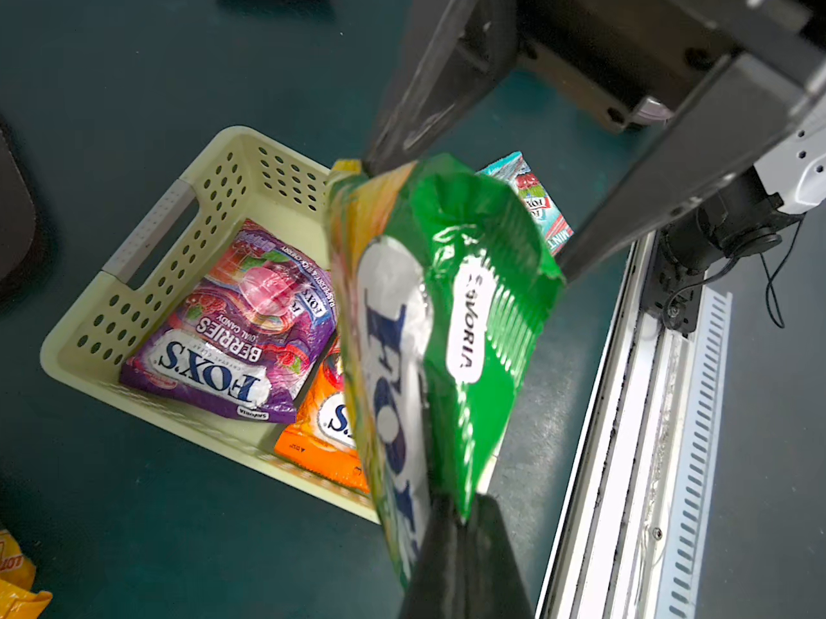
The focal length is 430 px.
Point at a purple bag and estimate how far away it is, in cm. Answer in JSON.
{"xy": [232, 351], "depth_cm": 32.6}
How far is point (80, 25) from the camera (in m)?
0.426
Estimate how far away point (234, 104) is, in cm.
44.2
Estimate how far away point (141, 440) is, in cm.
32.2
